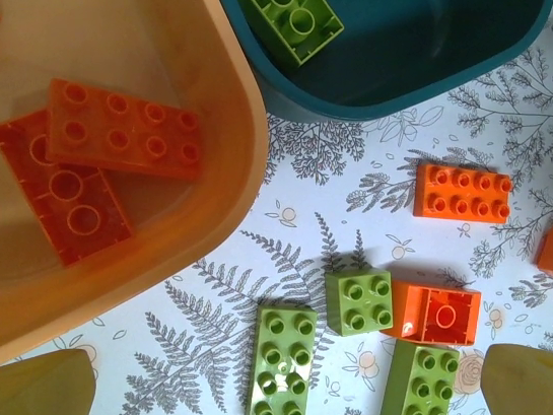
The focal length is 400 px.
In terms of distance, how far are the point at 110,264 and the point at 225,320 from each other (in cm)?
6.7

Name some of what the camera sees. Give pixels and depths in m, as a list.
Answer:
- small green square [358, 300]: 0.205 m
- long green brick [280, 365]: 0.207 m
- upturned orange brick [439, 314]: 0.227 m
- studs-up orange brick [463, 191]: 0.239 m

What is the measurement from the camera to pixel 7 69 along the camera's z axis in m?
0.178

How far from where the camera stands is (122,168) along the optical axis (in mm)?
169

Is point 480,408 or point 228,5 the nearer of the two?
point 228,5

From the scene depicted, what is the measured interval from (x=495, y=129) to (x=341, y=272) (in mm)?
144

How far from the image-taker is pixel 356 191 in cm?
23.0

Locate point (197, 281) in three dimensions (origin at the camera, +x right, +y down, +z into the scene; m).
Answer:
(-0.041, 0.039, 0.205)

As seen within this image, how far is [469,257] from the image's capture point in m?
0.253

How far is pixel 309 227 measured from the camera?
0.729 ft

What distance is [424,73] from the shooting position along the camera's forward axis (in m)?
0.223

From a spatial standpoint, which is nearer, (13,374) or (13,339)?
(13,374)

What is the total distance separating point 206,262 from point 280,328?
0.052m

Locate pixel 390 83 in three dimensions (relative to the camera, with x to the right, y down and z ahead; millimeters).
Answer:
(65, -71, 228)

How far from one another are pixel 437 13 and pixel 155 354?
0.252m

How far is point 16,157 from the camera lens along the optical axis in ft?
0.529

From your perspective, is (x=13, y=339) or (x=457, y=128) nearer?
(x=13, y=339)

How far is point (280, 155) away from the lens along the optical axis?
0.714 feet
